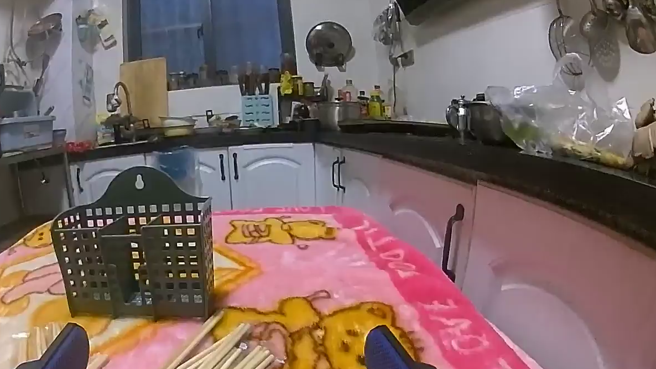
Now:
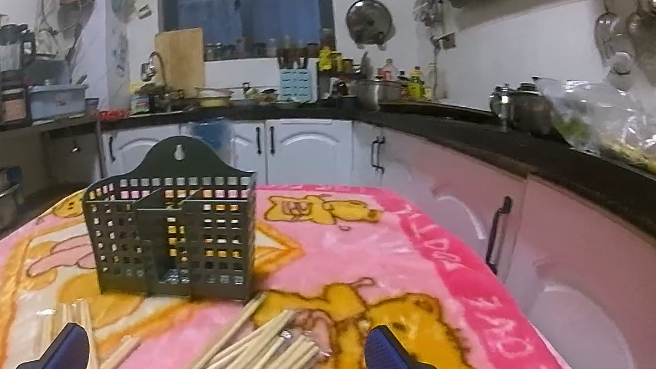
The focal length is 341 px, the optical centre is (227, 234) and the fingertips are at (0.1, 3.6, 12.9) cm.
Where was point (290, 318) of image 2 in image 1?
[247, 331]
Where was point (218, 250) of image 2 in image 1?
[178, 272]
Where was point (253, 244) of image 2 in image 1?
[210, 265]
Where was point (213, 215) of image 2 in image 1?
[172, 239]
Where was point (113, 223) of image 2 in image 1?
[80, 250]
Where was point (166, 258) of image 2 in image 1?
[131, 281]
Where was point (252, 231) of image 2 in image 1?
[209, 253]
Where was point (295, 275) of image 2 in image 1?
[254, 293]
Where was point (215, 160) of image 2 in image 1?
[173, 187]
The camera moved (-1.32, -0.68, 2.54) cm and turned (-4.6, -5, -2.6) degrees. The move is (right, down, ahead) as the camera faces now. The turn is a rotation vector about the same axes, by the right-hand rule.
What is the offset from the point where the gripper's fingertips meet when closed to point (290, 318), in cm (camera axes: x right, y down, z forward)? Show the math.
In image 1: (247, 331)
Lens distortion: too large to triangulate
Estimated depth ~ 30.5 cm
Right of the camera ~ 5.8 cm
Down from the camera ~ 7.8 cm
Offset = (right, down, depth) - fingertips = (5.8, 7.8, 30.5) - (0.1, 3.6, 12.9) = (5.7, 4.2, 17.6) cm
Between the fingers? no
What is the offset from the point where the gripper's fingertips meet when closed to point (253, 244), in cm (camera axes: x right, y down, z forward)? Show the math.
In image 1: (210, 265)
Lens distortion: small
With the camera's turn undone = (210, 265) rotated by (4.6, 5, 2.6) degrees = (239, 237)
Parallax in x = 239 - 253 = -14 px
Pixels from centre = 239 - 227 = 12 px
Depth = (focal length * move right - pixels from centre * move ahead) / parallax = (341 * (-1.32) - 12 * 2.54) / (-14) = (-450.12 - 30.48) / (-14) = -480.6 / (-14) = 34.3 cm
Right of the camera = (x - centre x) * depth / focal length = (253 - 227) * 34.3 / 341 = 2.6 cm
Down from the camera = (y - centre y) * depth / focal length = (244 - 234) * 34.3 / 341 = 1.0 cm
Offset = (right, down, depth) - fingertips = (2.6, 1.0, 34.3) - (0.1, 3.6, 12.9) = (2.5, -2.6, 21.4) cm
Between the fingers? no
